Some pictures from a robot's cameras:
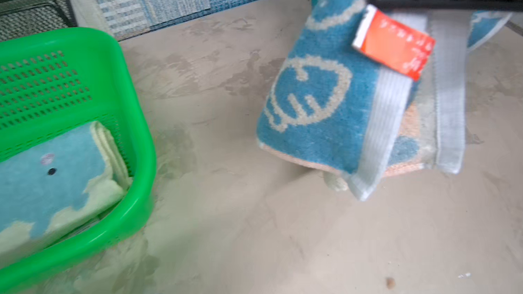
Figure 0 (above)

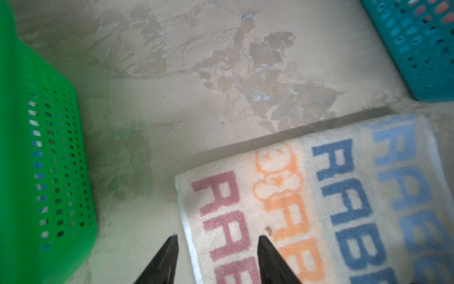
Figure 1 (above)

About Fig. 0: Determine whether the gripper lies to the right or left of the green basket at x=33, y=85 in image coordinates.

right

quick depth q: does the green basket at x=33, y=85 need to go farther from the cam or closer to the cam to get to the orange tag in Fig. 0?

closer

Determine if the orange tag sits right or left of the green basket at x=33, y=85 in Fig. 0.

right

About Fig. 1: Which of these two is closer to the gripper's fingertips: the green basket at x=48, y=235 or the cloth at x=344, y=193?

the green basket

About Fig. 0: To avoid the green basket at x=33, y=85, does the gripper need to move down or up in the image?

down

